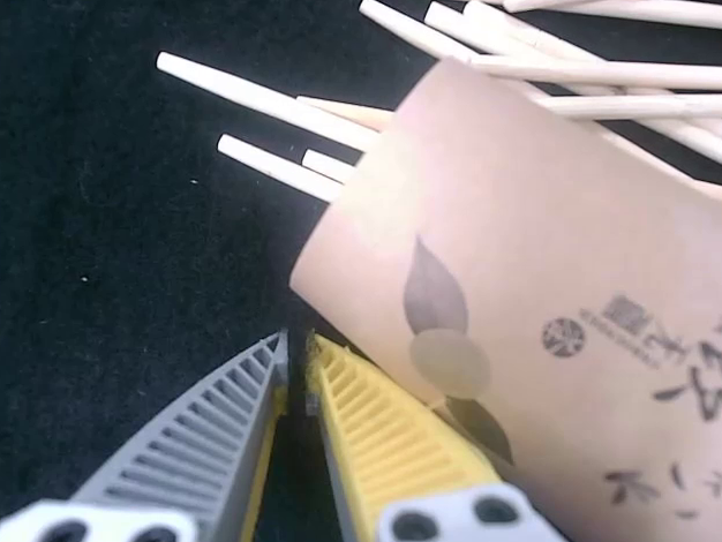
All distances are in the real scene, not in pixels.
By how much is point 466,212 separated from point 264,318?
73mm

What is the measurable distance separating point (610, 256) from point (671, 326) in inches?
0.46

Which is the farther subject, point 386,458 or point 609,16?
point 609,16

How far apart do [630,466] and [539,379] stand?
0.016 metres

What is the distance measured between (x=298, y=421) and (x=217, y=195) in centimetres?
6.0

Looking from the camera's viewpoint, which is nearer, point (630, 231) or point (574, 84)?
point (630, 231)

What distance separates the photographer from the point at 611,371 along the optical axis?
0.234ft

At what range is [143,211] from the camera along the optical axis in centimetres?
13.1

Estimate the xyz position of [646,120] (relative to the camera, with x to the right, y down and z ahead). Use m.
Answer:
(0.080, -0.042, 0.150)

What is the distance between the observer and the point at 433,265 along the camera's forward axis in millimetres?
77

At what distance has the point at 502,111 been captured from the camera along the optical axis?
0.080 meters

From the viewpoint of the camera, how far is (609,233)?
0.238 feet

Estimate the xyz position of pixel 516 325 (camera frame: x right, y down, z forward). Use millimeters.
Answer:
(22, 8, 75)

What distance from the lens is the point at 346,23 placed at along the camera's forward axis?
5.46 inches

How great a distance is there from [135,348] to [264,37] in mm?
86

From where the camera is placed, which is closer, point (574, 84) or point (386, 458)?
point (386, 458)

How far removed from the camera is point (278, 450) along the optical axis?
128mm

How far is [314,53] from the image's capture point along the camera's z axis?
0.137 m

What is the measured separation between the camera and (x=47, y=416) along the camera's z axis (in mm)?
128

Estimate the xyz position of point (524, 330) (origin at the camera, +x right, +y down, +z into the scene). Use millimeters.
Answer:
(23, 8, 74)

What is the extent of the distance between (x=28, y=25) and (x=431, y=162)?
4.61 inches
